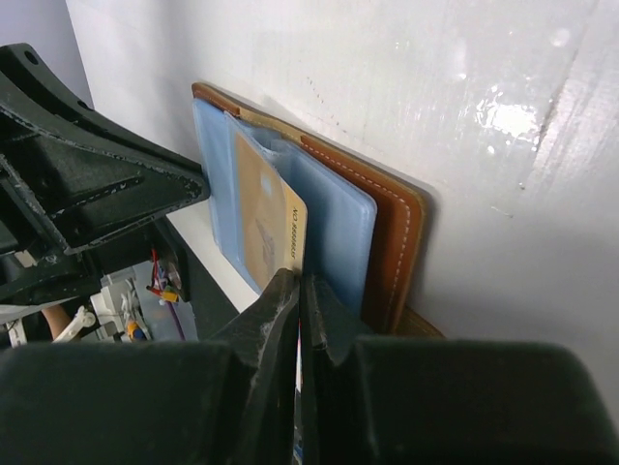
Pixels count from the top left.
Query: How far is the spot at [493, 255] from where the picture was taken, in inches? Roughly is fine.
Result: 4 in
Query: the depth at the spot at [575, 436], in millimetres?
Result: 28 mm
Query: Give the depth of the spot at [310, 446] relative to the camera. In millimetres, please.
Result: 74 mm
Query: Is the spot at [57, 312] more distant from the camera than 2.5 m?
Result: No
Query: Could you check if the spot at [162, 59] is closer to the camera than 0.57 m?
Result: Yes
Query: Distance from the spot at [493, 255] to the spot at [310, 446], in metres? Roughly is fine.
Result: 0.06 m
